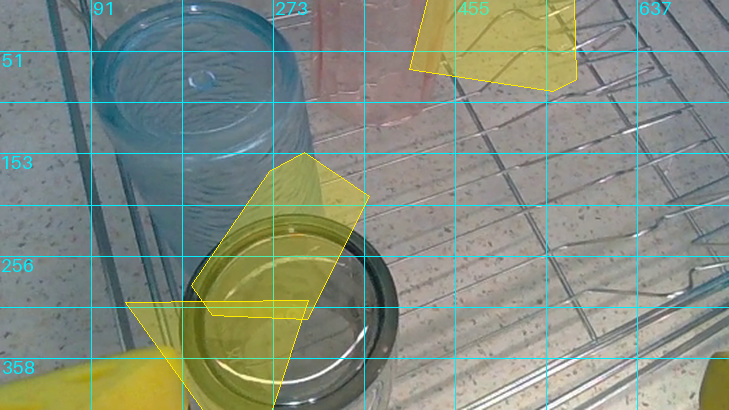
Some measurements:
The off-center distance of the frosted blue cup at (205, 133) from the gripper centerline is eight centimetres to the left.
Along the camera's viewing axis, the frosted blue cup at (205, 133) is seventeen centimetres out.
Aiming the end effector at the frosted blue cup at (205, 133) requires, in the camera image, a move up.
